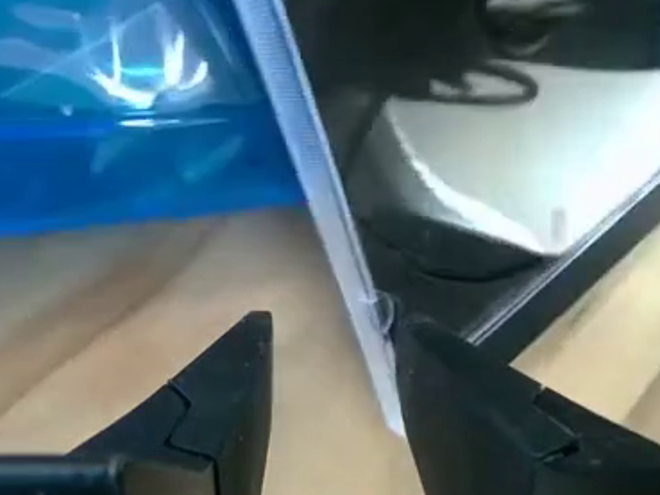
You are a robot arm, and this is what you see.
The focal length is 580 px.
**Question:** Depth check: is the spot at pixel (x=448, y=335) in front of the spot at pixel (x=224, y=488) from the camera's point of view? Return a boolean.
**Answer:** False

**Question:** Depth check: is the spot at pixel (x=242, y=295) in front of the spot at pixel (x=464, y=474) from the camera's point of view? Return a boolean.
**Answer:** False

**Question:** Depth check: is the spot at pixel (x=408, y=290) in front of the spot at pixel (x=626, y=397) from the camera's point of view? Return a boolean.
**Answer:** True

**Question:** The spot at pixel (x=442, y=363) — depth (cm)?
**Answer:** 8.3 centimetres

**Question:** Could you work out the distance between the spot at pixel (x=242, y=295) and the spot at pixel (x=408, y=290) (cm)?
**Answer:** 4.0 centimetres

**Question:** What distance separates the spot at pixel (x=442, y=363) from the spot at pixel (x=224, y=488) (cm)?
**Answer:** 3.5 centimetres

